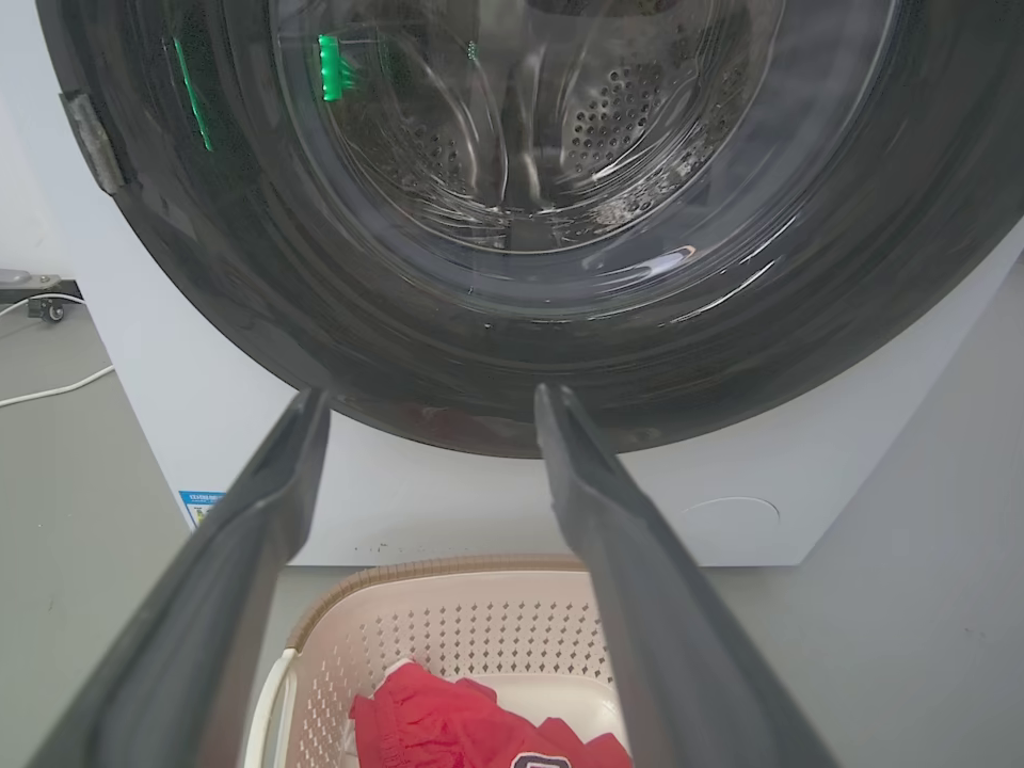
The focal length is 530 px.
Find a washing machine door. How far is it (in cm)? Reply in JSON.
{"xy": [363, 319], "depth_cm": 31.6}
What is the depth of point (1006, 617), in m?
0.503
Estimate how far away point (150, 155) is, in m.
0.254
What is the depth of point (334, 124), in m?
0.294
